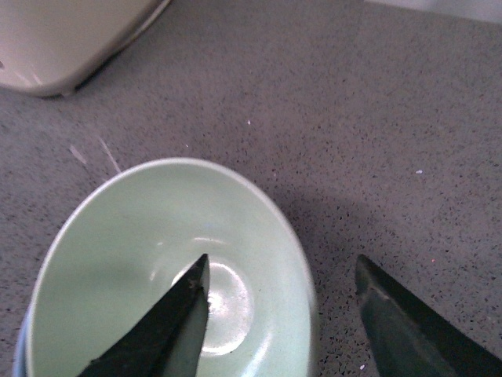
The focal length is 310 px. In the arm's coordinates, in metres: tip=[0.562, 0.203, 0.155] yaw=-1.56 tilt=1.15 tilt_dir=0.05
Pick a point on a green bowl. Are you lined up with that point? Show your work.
Green bowl: pixel (169, 211)
Going straight down, the gripper lands at: (276, 327)
Gap right in the image ≈ -0.055 m
Gap up in the image ≈ 0.049 m
Image right, in the arm's axes = (cos(yaw), sin(yaw)) = (cos(-1.56), sin(-1.56)) = (0.011, -1.000)
Image up, in the arm's axes = (-sin(yaw), cos(yaw)) = (1.000, 0.011)
Move = gap right × image right + gap up × image up = -0.055 × (0.011, -1.000) + 0.049 × (1.000, 0.011) = (0.048, 0.056) m
Target = tip + move = (0.562, 0.203) + (0.048, 0.056) = (0.610, 0.259) m
Length of the move = √(0.048² + 0.056²) = 0.074 m
Lined up (within 0.02 m)? 0.074 ≥ 0.02, so no
